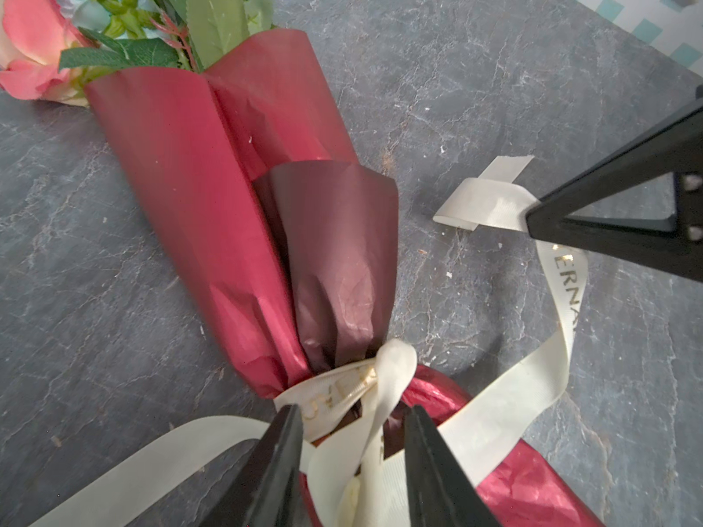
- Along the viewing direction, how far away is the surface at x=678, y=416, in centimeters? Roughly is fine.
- Roughly 20 centimeters from the viewpoint.
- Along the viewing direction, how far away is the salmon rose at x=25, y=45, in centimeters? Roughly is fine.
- Roughly 19 centimeters from the viewpoint.
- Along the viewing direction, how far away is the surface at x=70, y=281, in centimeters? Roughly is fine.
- Roughly 18 centimeters from the viewpoint.
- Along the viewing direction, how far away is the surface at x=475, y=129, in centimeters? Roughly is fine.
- Roughly 28 centimeters from the viewpoint.
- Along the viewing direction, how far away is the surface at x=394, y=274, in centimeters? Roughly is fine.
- Roughly 15 centimeters from the viewpoint.
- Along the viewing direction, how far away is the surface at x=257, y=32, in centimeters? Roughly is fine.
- Roughly 19 centimeters from the viewpoint.
